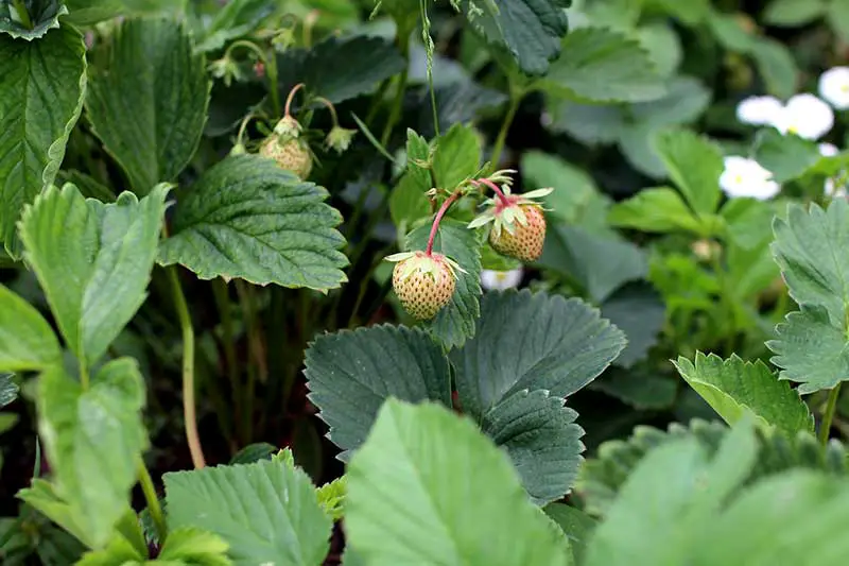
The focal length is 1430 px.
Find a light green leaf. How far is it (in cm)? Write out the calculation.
Location: (256, 227)
Endpoints: (175, 212), (343, 244)
Apparent span = √((343 − 175)² + (244 − 212)²) = 171 px
Physical span ≈ 5.2 cm
Distance from the camera = focal length × physical span / apparent span = 1430 × 5.2 / 171 = 43.5 cm
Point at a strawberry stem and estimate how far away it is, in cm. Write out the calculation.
Location: (439, 219)
Endpoints: (425, 252), (454, 191)
Apparent span = √((454 − 425)² + (252 − 191)²) = 68 px
Physical span ≈ 2.0 cm
Distance from the camera = focal length × physical span / apparent span = 1430 × 2.0 / 68 = 42.1 cm
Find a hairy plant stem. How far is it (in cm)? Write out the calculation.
Location: (188, 370)
Endpoints: (173, 266), (196, 467)
Apparent span = √((196 − 173)² + (467 − 266)²) = 202 px
Physical span ≈ 6.5 cm
Distance from the camera = focal length × physical span / apparent span = 1430 × 6.5 / 202 = 46.0 cm
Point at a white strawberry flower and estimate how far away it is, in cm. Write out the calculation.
Location: (747, 179)
Endpoints: (724, 170), (778, 191)
Apparent span = √((778 − 724)² + (191 − 170)²) = 58 px
Physical span ≈ 2.5 cm
Distance from the camera = focal length × physical span / apparent span = 1430 × 2.5 / 58 = 61.6 cm
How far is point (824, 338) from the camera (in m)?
0.415
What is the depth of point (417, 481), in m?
0.333
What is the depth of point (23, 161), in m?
0.433
